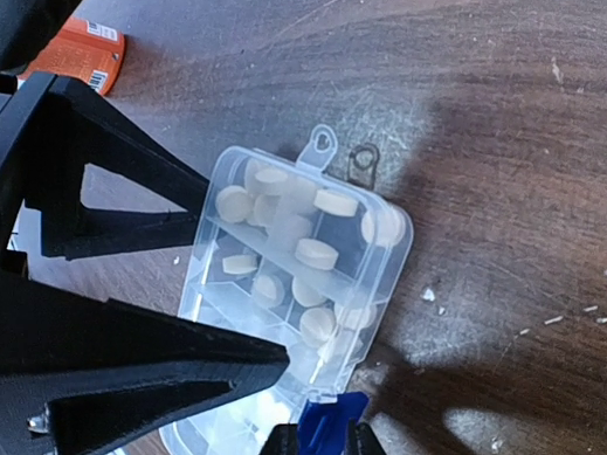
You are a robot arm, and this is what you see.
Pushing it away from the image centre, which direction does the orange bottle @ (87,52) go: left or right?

left

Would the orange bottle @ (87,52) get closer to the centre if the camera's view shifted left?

yes

